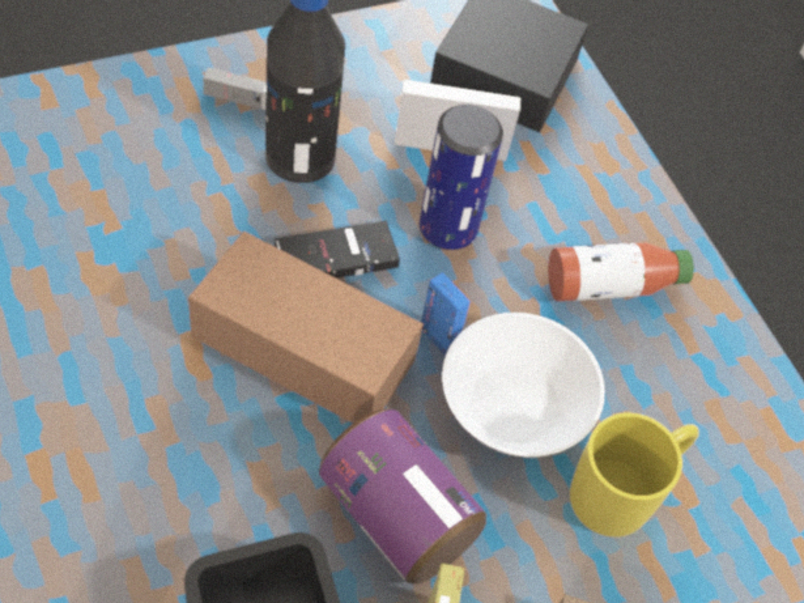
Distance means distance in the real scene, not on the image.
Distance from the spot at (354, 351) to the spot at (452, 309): 8.4 cm
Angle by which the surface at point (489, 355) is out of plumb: 43°
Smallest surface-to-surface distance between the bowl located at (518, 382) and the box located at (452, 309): 0.5 cm
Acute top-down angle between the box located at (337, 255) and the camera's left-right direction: 16°
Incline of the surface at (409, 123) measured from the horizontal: 90°
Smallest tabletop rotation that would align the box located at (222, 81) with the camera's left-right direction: 13°
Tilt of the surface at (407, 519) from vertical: 56°
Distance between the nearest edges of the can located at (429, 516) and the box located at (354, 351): 1.3 cm
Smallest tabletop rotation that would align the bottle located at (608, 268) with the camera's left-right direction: 9°
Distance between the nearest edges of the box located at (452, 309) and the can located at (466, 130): 7.3 cm
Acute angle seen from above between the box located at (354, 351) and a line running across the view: 29°
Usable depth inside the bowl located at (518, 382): 3.5 cm
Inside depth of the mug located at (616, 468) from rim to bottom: 6.7 cm
